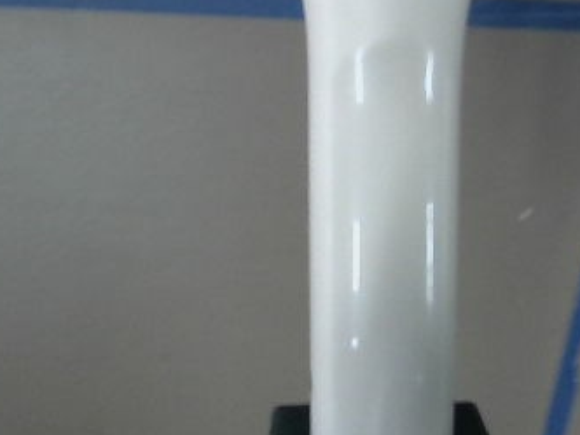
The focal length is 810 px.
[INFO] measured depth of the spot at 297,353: 0.322 meters
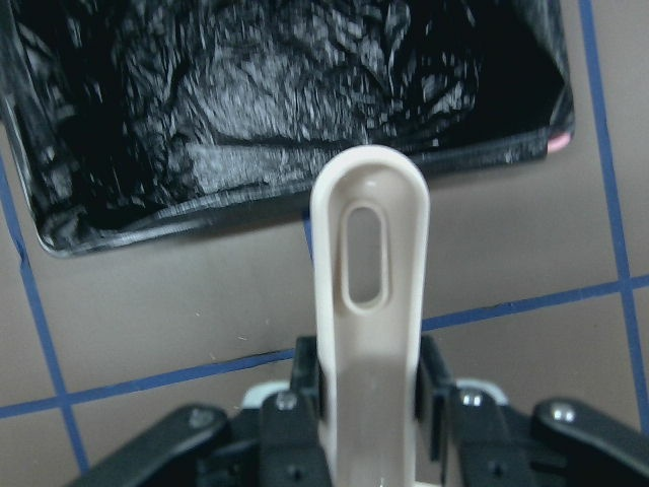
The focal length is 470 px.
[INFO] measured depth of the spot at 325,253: 0.137 meters
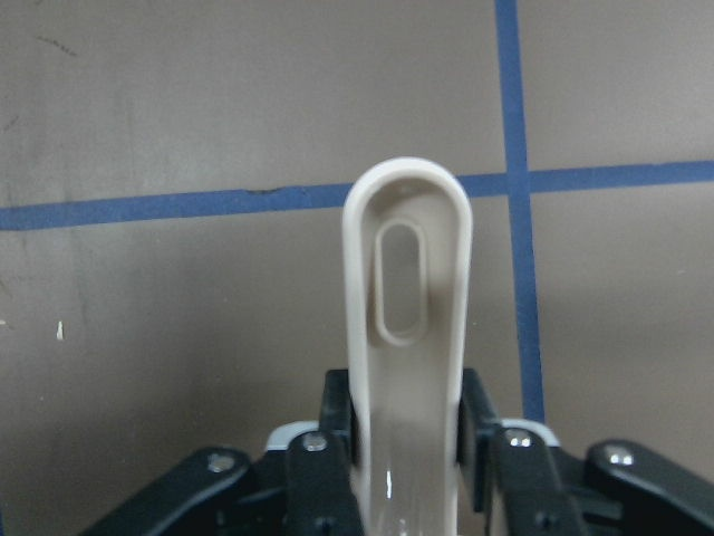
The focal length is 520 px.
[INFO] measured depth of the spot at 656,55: 0.230 meters
